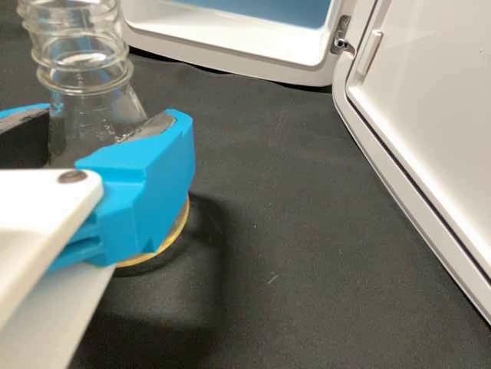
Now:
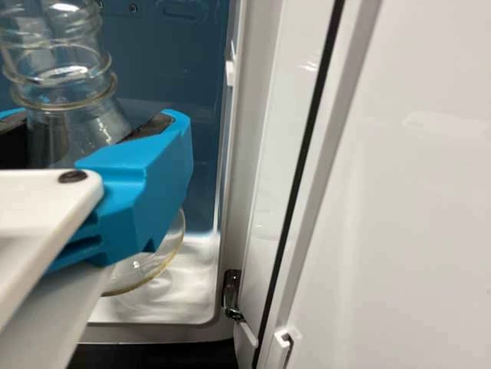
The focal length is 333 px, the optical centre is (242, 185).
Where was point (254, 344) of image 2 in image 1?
[352, 57]
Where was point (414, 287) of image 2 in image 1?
out of view
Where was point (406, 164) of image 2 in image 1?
out of view
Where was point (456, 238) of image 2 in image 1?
out of view
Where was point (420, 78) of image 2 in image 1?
out of view
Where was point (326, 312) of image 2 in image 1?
out of view
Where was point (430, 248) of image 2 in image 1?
out of view
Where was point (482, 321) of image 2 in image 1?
out of view
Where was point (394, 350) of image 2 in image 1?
out of view
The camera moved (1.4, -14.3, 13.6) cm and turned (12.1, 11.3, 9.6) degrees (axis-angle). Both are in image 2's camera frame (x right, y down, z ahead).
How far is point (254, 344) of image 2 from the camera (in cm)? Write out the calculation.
Same point in image 1: (352, 57)
Lens distortion: small
Corrected for the turn = (352, 57) rotated by (-12.1, -11.3, -9.6) degrees = (264, 126)
Disparity in y = 126 - 344 = -218 px
Pixels from centre = 126 - 185 = -59 px
Depth = (focal length · move down - pixels from centre · move ahead) / disparity = (333 · (-14.3) - (-59) · 13.6) / (-218) = (-4761.9 - (-802.4)) / (-218) = -3959.5 / (-218) = 18.2 cm
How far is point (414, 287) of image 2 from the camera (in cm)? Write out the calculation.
Same point in image 1: out of view, so can't triangulate
Depth by eye ≈ 9.5 cm
